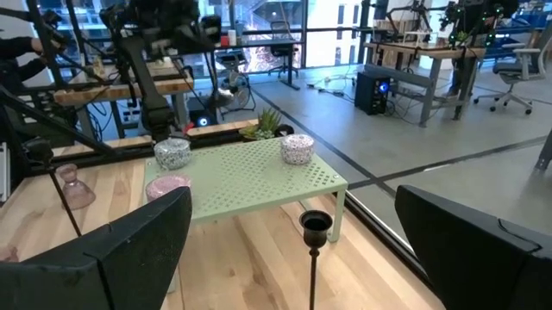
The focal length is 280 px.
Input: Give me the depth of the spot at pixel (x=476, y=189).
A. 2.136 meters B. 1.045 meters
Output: A
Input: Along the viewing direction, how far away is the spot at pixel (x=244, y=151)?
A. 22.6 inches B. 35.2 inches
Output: A
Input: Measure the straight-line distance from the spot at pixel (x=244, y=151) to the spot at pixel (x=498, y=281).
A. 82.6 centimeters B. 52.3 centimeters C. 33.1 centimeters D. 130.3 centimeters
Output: B
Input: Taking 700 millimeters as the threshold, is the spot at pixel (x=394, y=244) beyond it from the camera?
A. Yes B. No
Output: B
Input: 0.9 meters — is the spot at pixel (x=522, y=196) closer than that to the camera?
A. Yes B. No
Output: B
